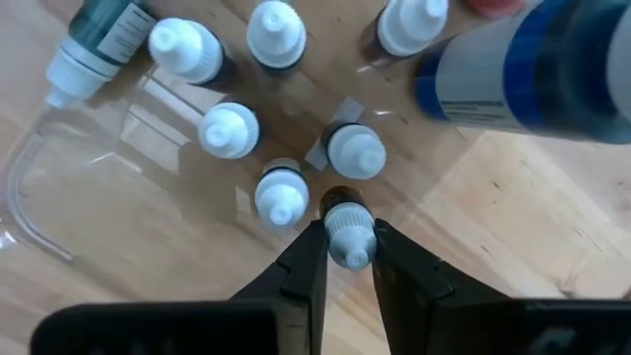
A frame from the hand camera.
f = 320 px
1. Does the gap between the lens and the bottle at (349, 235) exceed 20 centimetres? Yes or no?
No.
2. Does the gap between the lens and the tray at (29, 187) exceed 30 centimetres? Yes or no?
No.
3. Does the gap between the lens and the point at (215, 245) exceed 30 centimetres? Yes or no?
No.
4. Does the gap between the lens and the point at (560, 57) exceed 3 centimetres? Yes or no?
Yes.
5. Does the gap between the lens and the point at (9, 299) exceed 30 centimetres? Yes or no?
No.
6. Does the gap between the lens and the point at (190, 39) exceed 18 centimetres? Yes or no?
No.
